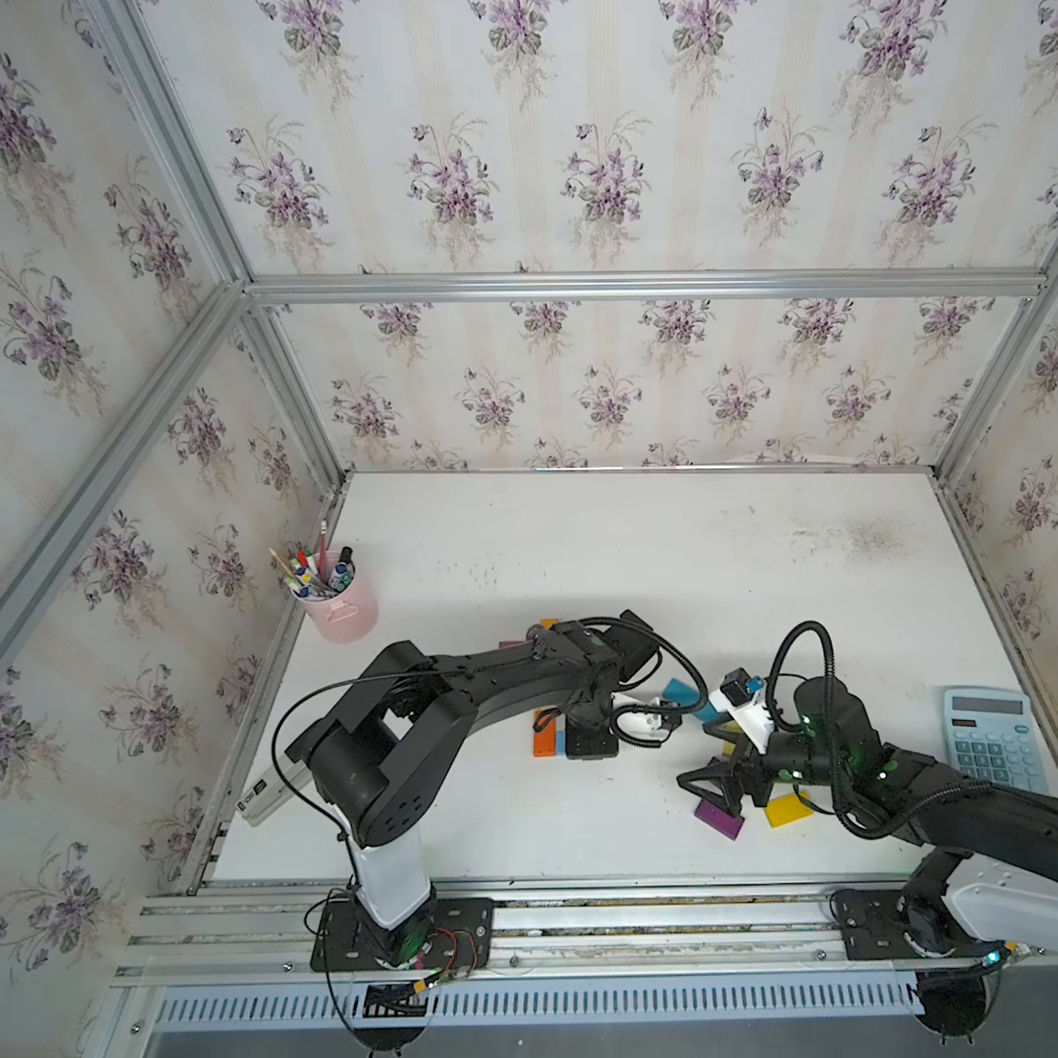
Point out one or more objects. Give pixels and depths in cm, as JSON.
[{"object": "pens in cup", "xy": [324, 574], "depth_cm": 97.0}, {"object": "pink pen cup", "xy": [349, 614], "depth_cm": 94.9}, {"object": "aluminium front rail", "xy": [539, 926], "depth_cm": 76.4}]
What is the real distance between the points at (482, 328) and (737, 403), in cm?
47.4
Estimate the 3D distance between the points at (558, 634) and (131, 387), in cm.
60.1
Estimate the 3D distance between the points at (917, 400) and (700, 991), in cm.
98.8
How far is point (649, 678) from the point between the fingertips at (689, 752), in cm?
11.1
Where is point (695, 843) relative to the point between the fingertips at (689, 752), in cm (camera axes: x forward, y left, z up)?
1.5, -0.8, -12.1
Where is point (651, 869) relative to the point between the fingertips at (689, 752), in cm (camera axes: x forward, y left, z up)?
-1.0, 4.8, -14.2
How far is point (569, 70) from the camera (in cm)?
79.6
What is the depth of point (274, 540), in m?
1.096
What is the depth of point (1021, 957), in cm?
72.2
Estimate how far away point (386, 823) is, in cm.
46.9
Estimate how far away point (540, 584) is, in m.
1.078
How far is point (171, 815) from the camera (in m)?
0.822
